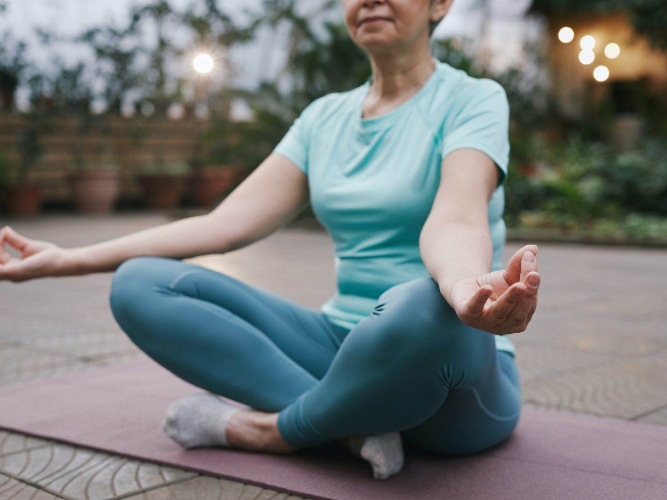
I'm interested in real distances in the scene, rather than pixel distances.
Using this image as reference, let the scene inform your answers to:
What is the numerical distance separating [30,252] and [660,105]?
15.2 meters

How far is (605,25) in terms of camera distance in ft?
53.3

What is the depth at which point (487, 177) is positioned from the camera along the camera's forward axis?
1633 mm

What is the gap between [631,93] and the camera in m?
16.3

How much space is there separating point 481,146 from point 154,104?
12039mm

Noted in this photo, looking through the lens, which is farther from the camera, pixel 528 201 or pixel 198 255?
pixel 528 201

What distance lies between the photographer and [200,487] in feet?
5.44

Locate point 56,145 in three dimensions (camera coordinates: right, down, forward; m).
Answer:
(-4.26, -1.61, 12.15)

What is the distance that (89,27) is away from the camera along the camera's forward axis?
462 inches

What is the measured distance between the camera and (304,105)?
32.2 feet

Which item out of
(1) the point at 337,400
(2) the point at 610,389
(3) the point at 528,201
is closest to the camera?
(1) the point at 337,400

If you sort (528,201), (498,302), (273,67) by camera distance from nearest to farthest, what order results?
1. (498,302)
2. (528,201)
3. (273,67)

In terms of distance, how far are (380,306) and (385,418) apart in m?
0.24

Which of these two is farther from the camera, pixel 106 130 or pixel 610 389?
pixel 106 130

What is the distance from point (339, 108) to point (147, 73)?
11.2 metres

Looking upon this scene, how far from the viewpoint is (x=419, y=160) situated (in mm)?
1773

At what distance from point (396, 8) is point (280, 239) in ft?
22.5

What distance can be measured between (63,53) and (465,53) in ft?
19.1

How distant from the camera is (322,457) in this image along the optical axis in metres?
1.81

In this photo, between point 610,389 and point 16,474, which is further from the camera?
point 610,389

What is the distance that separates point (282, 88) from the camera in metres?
10.4

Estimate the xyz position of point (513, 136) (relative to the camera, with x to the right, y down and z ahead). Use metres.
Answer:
(2.82, -1.78, 12.46)

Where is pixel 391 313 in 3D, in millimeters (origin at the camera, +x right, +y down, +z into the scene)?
(104, 115, 1436)
